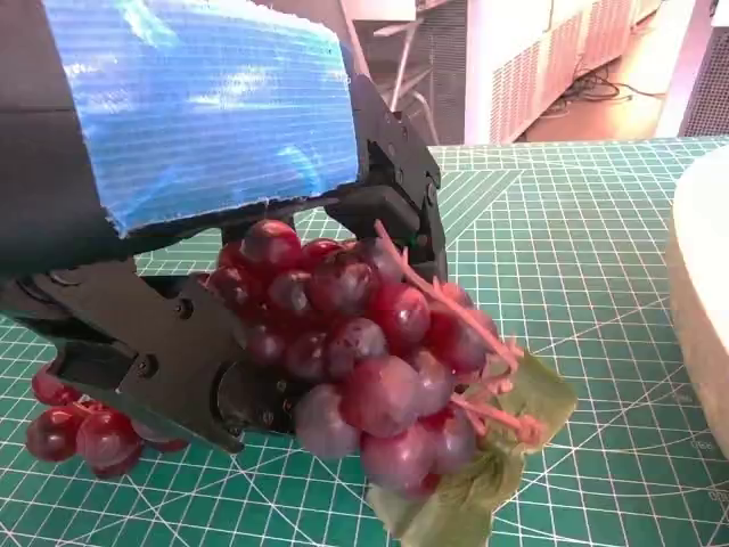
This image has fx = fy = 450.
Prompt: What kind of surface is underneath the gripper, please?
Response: A green cutting mat

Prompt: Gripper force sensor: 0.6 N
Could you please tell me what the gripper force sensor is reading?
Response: The gripper force sensor is reading 0.6 N.

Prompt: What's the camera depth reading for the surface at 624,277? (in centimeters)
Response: 20.5 cm

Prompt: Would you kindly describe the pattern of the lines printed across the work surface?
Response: The surface has a grid of thin white lines, with some diagonal lines crossing it.

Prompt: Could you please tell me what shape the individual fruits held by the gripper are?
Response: They are round, roughly like small balls.

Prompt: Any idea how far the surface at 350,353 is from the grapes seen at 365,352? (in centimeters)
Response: 0.4 cm

